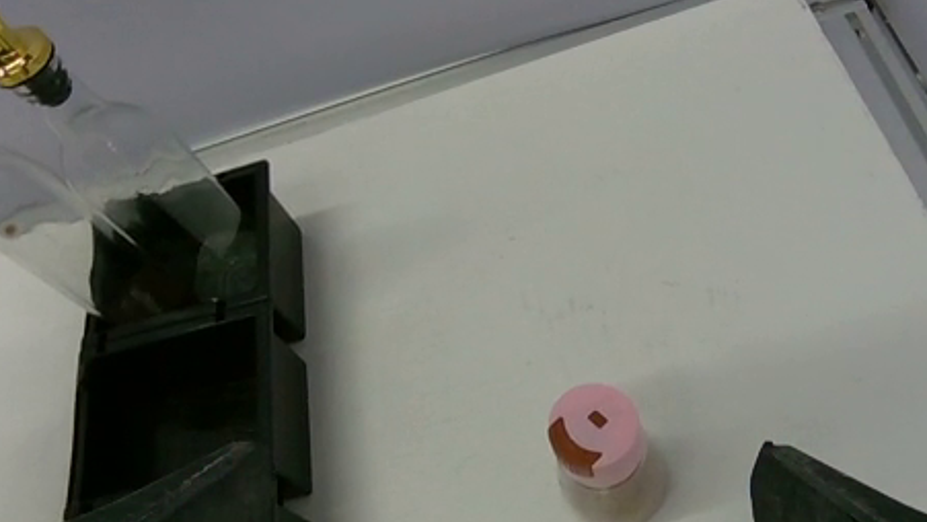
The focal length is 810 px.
Query: Looking at this frame, how far are the fingertips from the pink-capped bottle located at (609,471) (centimetres)? No need to be exact. Just the number.
Result: 27
